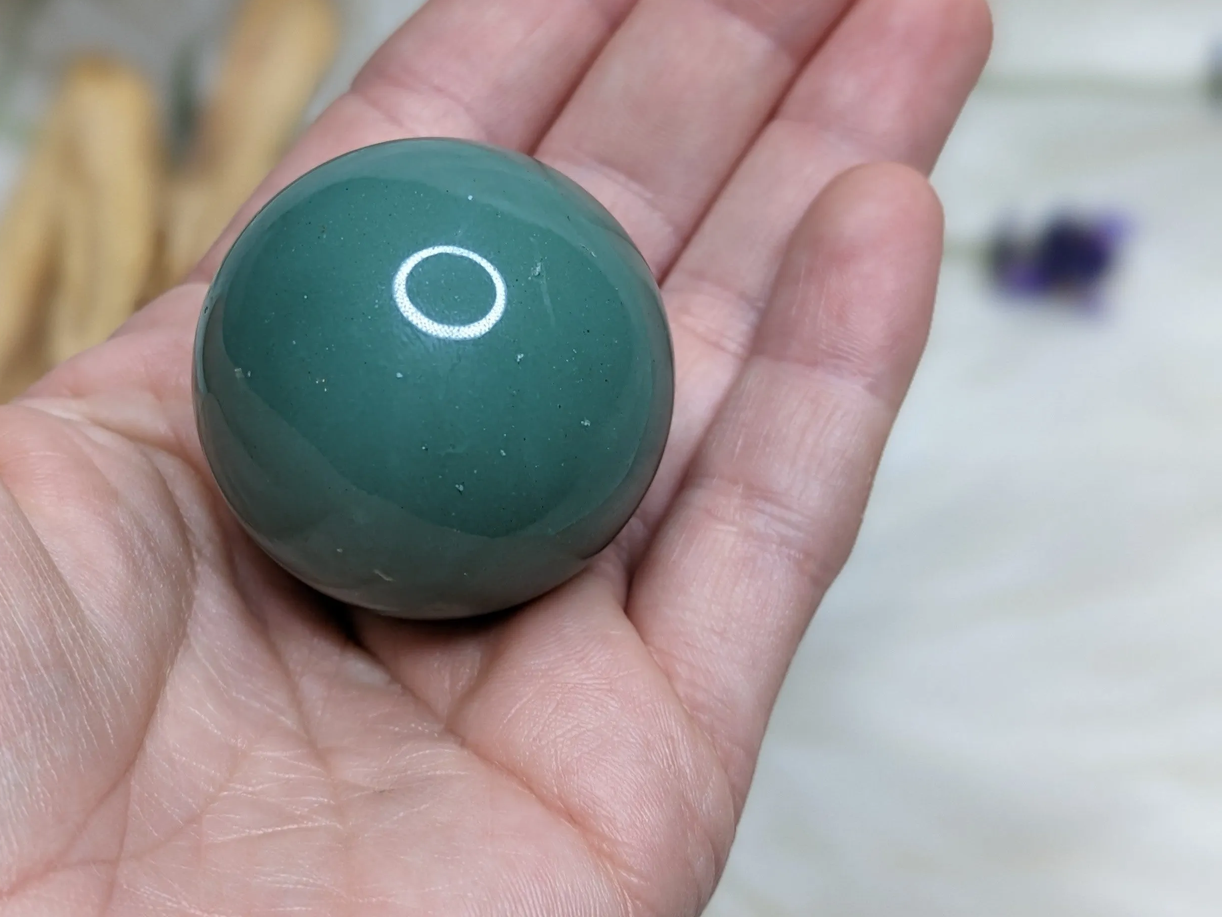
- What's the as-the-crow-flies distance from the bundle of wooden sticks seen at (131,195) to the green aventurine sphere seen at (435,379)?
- around 11.0cm
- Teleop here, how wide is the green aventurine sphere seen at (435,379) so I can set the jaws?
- around 4.6cm
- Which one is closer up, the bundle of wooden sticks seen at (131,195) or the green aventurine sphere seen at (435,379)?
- the green aventurine sphere
